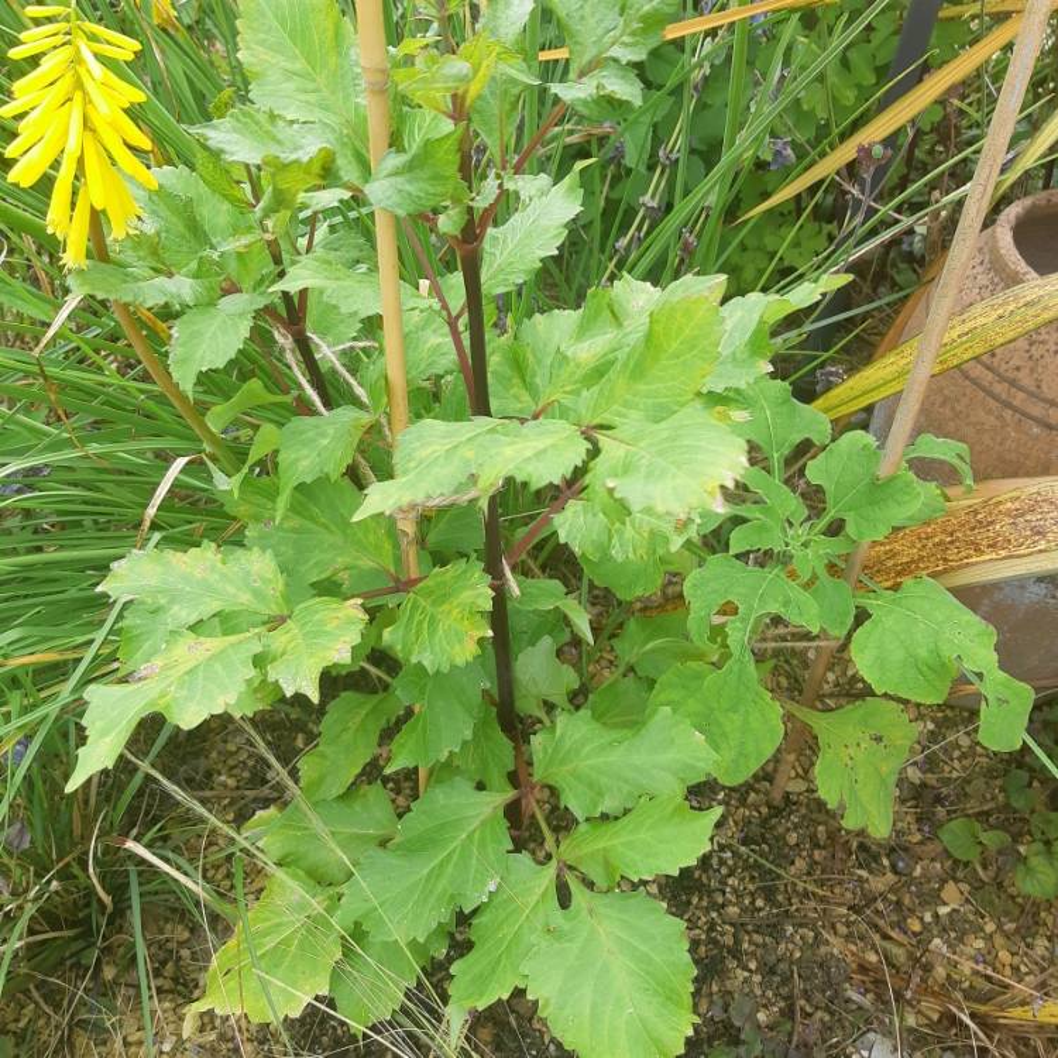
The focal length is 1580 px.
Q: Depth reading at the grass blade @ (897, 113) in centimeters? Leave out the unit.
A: 111.1
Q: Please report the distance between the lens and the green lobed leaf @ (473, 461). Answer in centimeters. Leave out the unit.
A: 70.2
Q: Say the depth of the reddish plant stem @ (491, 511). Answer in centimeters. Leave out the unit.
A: 83.8
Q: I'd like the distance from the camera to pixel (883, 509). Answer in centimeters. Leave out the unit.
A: 93.3
